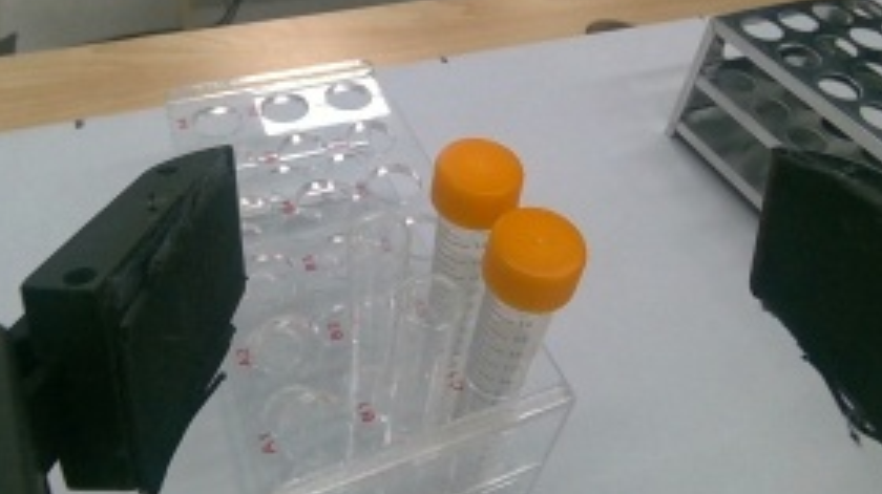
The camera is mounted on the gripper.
### the orange cap at <537, 247>, width
Answer in cm. Leave out the unit.
1.9

